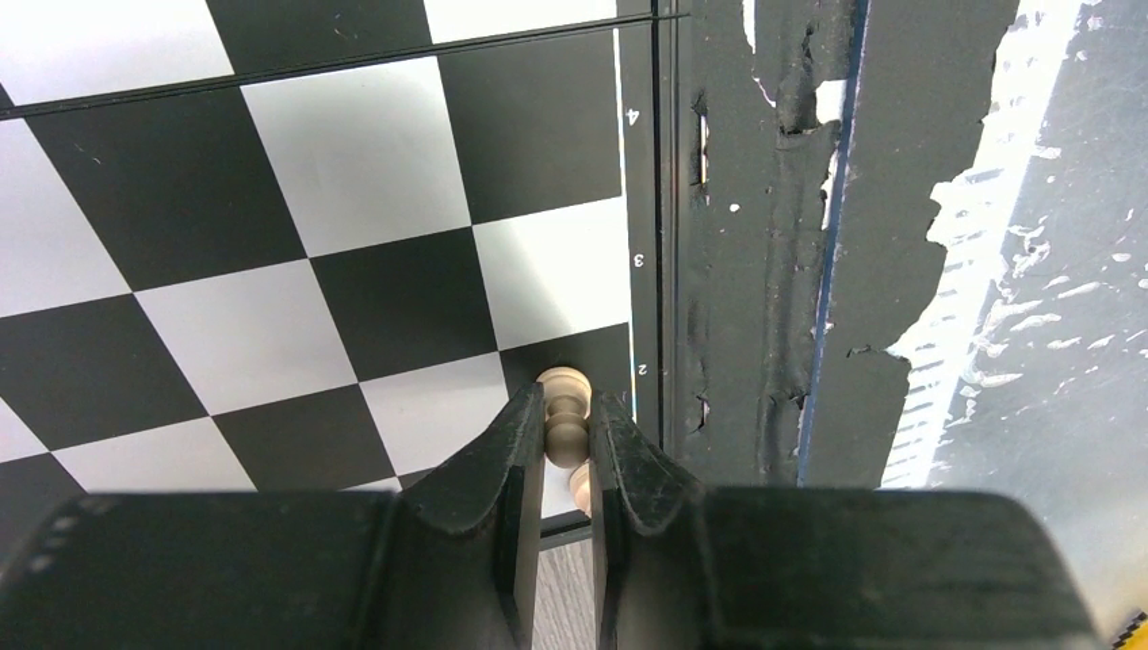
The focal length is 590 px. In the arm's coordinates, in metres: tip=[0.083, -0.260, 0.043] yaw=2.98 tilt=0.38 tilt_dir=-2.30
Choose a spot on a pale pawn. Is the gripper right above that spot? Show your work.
Pale pawn: pixel (565, 390)
Spot straight below the gripper: (561, 398)
Error right in the picture ≈ 0.001 m
Error up in the picture ≈ -0.001 m
Picture right, in the arm's axes = (cos(yaw), sin(yaw)) = (cos(2.98), sin(2.98)) = (-0.987, 0.161)
Picture up, in the arm's axes = (-sin(yaw), cos(yaw)) = (-0.161, -0.987)
Move = error right · picture right + error up · picture up = 0.001 · (-0.987, 0.161) + (-0.001) · (-0.161, -0.987) = (-0.001, 0.001) m
Goal = tip + move = (0.083, -0.260) + (-0.001, 0.001) = (0.082, -0.259) m
Length of the move = √((-0.001)² + 0.001²) = 0.001 m
Lined up (within 0.02 m)? 0.001 < 0.02, so yes
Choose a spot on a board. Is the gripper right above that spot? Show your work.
Board: pixel (366, 149)
Spot straight below the gripper: (561, 398)
Error right in the picture ≈ -0.039 m
Error up in the picture ≈ 0.063 m
Picture right, in the arm's axes = (cos(yaw), sin(yaw)) = (cos(2.98), sin(2.98)) = (-0.987, 0.161)
Picture up, in the arm's axes = (-sin(yaw), cos(yaw)) = (-0.161, -0.987)
Move = error right · picture right + error up · picture up = -0.039 · (-0.987, 0.161) + 0.063 · (-0.161, -0.987) = (0.028, -0.068) m
Goal = tip + move = (0.083, -0.260) + (0.028, -0.068) = (0.111, -0.328) m
Length of the move = √(0.028² + (-0.068)²) = 0.074 m
Lined up (within 0.02 m)? 0.074 ≥ 0.02, so no
